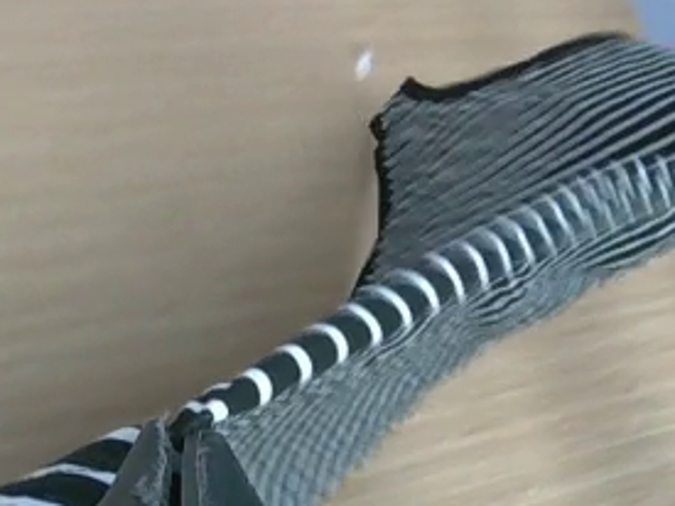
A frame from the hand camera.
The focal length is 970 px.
Operator: Pixel (268,57): more than 500 millimetres from the lens or not? Reply YES or NO.
Robot: YES
Operator: Pixel (477,492): more than 500 millimetres from the lens or not? Reply YES or NO.
Robot: YES
Operator: Pixel (236,318): more than 400 millimetres from the lens or not? Reply YES or NO.
Robot: YES
Operator: Pixel (89,151): more than 1300 millimetres from the lens or not? Reply YES or NO.
Robot: NO
Operator: Pixel (344,278): more than 400 millimetres from the lens or not? Reply YES or NO.
Robot: YES
Operator: Pixel (6,391): more than 900 millimetres from the lens or not? Reply YES or NO.
Robot: NO
Operator: Based on this photo, what's the distance between pixel (89,151) and pixel (477,492)?
Robot: The estimated distance from pixel (477,492) to pixel (89,151) is 344 millimetres.
